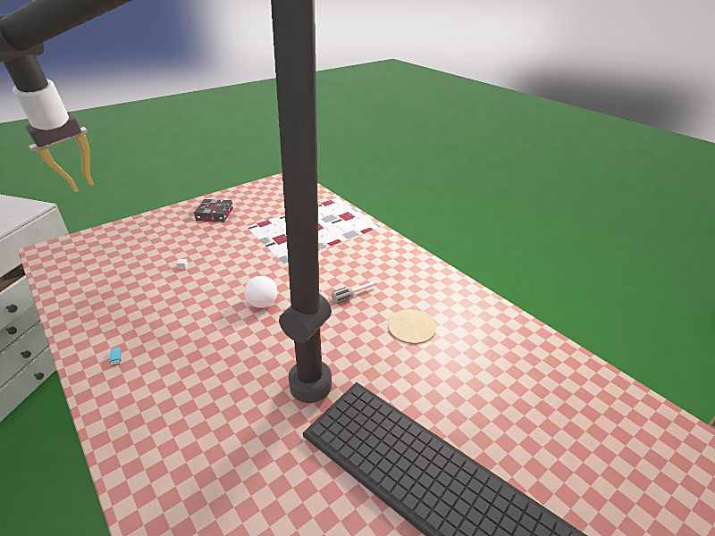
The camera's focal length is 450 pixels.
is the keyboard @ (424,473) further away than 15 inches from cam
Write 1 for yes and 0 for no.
1
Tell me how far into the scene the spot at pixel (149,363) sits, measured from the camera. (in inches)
About 32.4 inches.
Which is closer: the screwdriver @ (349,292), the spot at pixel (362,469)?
The spot at pixel (362,469).
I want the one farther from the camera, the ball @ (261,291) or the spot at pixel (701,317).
The spot at pixel (701,317).
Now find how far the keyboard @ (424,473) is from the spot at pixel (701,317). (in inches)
About 83.0 inches.
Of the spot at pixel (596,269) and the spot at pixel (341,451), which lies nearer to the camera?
The spot at pixel (341,451).
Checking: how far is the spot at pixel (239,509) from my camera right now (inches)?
About 24.2 inches.
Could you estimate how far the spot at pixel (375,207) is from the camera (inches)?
About 115.8 inches.
